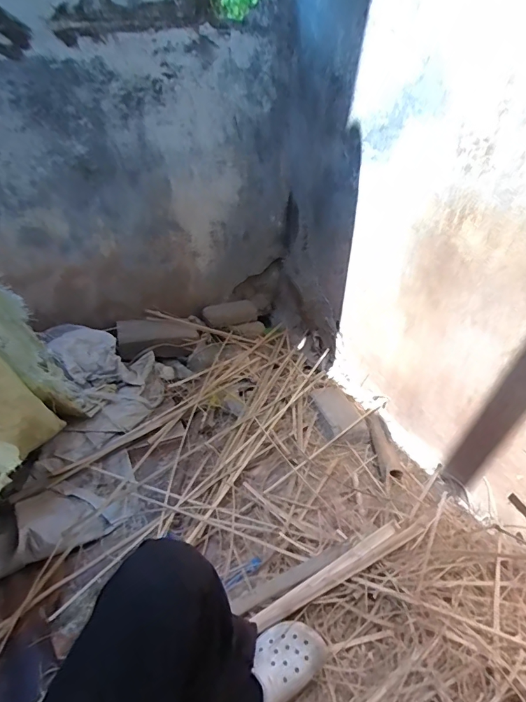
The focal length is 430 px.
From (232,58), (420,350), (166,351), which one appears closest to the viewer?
(420,350)

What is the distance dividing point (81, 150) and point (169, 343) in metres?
0.629

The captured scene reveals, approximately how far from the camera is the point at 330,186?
4.221 feet

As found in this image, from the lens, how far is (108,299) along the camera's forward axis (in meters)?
1.467

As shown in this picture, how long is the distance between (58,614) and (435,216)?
43.85 inches

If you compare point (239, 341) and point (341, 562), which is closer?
point (341, 562)

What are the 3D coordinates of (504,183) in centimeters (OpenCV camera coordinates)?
(44.1, -30.7, 77.9)

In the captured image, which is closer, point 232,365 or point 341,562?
point 341,562

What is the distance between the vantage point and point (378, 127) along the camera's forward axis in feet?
3.400

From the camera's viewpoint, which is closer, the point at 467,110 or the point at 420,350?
the point at 467,110

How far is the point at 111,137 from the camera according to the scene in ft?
3.887

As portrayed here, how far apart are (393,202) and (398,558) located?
32.13 inches

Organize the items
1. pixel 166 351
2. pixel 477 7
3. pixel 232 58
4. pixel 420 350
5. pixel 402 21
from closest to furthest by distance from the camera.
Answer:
pixel 477 7
pixel 402 21
pixel 420 350
pixel 232 58
pixel 166 351

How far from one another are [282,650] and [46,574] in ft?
1.556

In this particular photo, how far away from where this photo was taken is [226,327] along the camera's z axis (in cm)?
162.7

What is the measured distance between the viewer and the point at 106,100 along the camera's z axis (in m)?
1.147

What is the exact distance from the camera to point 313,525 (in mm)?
989

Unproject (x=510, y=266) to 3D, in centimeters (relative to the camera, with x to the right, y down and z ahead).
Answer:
(47.0, -16.1, 81.1)

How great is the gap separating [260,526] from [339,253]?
2.705 feet

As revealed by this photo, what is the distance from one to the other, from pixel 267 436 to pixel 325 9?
114.2 centimetres

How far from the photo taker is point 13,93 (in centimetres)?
99.9

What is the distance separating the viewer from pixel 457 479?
1.074 meters

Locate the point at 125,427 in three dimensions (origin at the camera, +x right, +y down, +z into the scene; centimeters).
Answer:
(-38.7, 21.5, 119.7)
